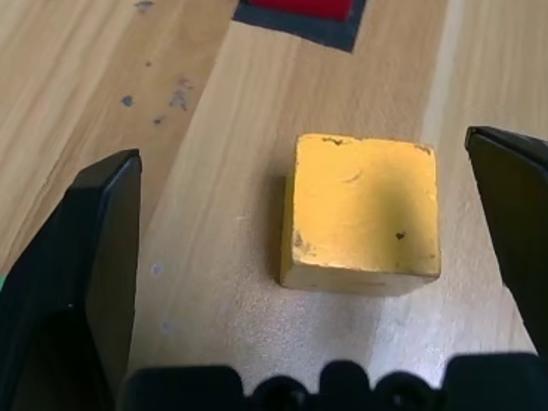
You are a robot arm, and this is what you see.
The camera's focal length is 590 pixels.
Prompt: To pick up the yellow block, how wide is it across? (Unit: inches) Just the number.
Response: 1.6

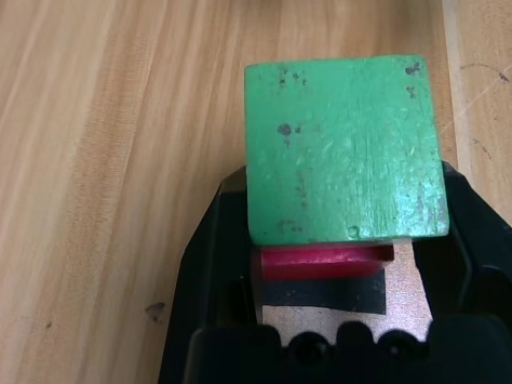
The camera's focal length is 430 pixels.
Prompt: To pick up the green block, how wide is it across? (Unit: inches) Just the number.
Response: 1.5

